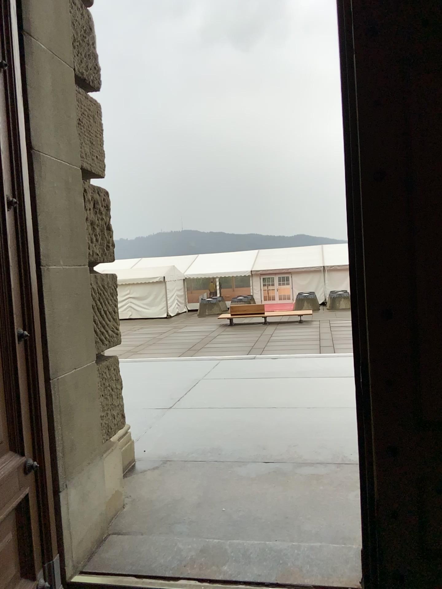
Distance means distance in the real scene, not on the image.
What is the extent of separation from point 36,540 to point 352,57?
7.45 feet

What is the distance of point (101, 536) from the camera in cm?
264

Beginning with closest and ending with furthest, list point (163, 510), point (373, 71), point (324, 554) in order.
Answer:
point (373, 71)
point (324, 554)
point (163, 510)

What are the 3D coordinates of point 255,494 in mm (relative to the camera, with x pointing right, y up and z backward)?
(207, -1246, -3029)

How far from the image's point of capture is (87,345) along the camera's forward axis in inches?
101

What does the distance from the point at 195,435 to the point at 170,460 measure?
0.49 metres

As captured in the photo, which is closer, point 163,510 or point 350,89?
point 350,89

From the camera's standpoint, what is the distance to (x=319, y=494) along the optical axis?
9.74 feet

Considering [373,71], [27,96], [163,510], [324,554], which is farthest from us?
[163,510]

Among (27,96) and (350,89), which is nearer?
(350,89)

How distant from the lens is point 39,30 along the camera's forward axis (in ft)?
7.18

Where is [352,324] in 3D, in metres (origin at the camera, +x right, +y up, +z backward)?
(0.52, -0.13, -1.96)

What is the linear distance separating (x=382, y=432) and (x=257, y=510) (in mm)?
1254

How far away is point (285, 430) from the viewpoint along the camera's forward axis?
13.4ft

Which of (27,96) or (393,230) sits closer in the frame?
(393,230)

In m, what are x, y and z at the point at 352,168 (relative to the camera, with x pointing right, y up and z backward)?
(0.50, 0.48, -1.89)

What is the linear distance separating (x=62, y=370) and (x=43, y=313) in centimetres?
32

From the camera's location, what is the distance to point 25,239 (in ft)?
6.55

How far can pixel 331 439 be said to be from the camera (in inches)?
148

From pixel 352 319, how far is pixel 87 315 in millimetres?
1383

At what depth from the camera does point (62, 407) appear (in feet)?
7.40

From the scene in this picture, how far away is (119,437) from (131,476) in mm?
410

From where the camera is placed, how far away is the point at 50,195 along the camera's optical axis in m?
2.24
